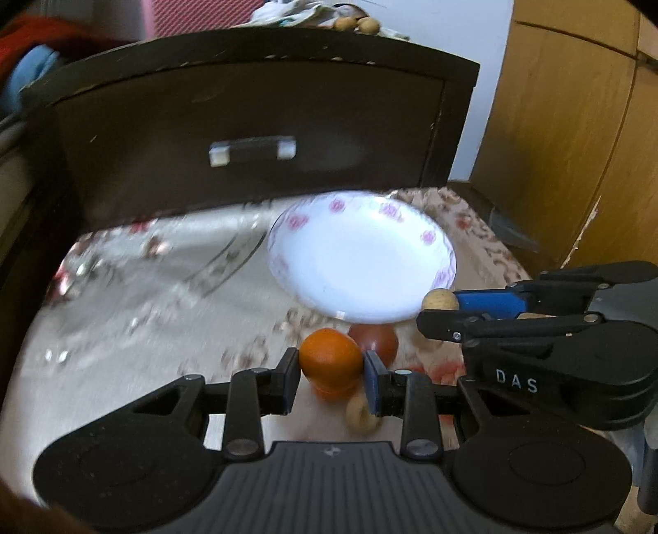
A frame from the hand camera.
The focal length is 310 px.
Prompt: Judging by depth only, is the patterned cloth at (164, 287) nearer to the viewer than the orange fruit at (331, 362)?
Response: No.

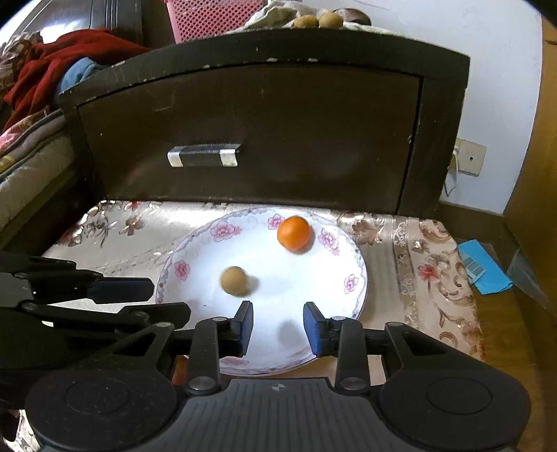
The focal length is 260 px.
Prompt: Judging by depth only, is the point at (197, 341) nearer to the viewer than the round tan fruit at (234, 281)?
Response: Yes.

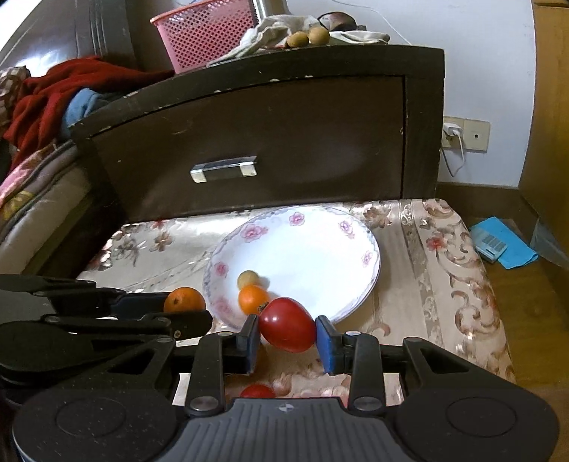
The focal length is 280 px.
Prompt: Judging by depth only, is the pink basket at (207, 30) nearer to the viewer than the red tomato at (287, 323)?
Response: No.

